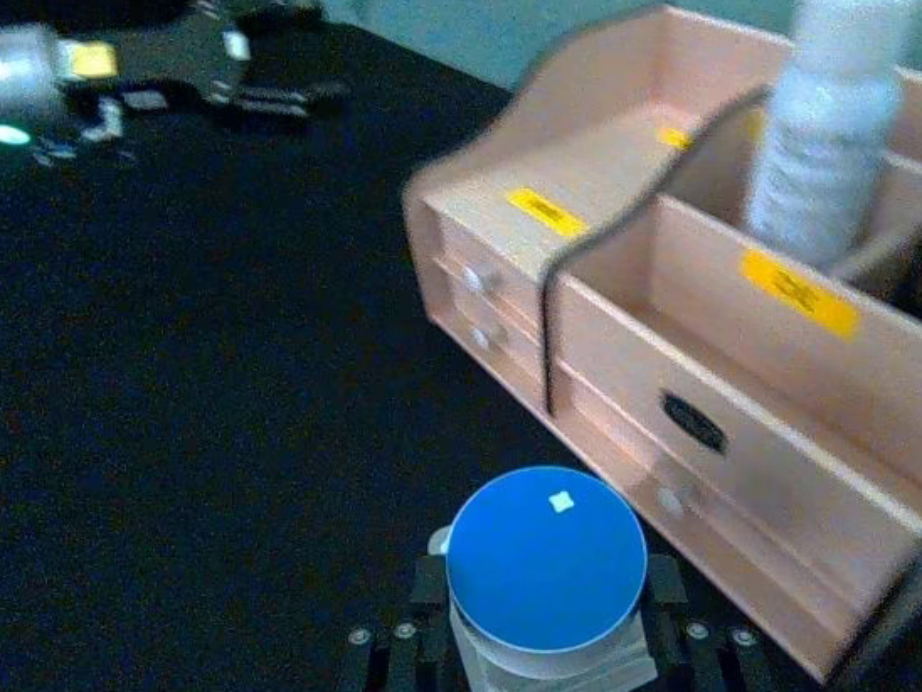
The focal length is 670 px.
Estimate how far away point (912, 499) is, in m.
0.240
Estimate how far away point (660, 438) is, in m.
0.266
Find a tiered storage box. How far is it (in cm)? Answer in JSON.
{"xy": [773, 389], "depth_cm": 28.2}
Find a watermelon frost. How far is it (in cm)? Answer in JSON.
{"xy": [544, 558], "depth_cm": 15.1}
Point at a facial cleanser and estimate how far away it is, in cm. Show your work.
Location: (831, 118)
Endpoints: (772, 91), (892, 126)
Span in pixels = √((892 − 772)² + (126 − 91)²) = 125 px
Real span ≈ 4.2 cm
Distance from the camera = focal length × real span / span in pixels = 670 × 4.2 / 125 = 22.5 cm
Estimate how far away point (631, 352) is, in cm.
25.5
